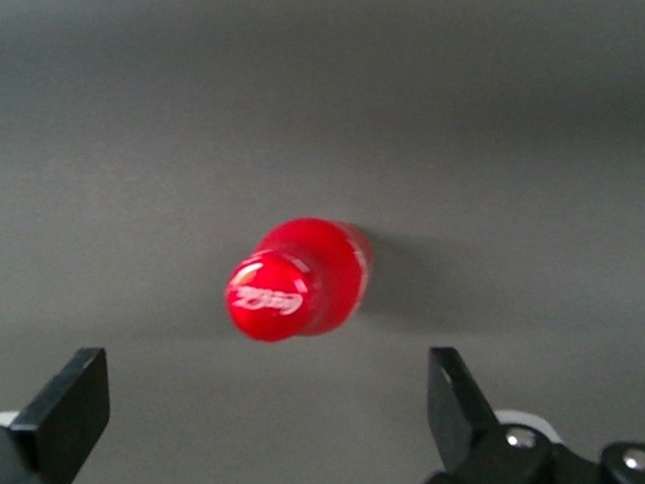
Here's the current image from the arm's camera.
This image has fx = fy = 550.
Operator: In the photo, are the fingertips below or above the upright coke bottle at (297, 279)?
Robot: In the photo, the fingertips are below the upright coke bottle at (297, 279).
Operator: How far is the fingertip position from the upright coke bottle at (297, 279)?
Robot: The fingertips are 0.027 metres from the upright coke bottle at (297, 279).
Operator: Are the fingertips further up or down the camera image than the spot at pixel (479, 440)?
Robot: In the camera image, the fingertips appear further up.
